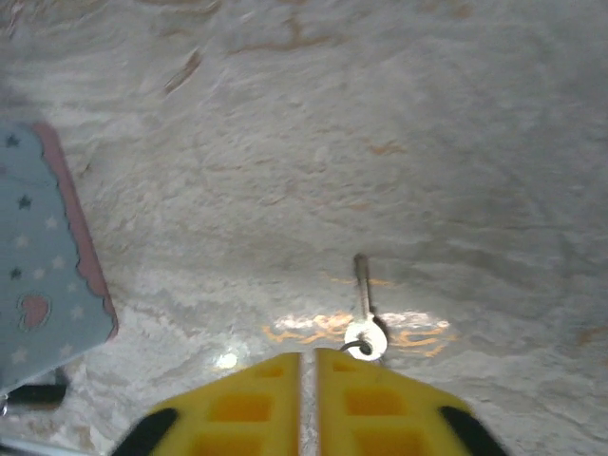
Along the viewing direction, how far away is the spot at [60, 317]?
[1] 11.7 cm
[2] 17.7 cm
2
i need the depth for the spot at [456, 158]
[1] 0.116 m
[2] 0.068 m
1
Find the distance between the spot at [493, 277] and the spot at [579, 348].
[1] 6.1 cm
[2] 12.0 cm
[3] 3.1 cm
3
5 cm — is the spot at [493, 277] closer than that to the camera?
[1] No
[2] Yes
1
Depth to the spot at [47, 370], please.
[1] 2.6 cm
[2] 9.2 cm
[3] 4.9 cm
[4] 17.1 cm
4
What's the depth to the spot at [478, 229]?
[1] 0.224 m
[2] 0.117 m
2
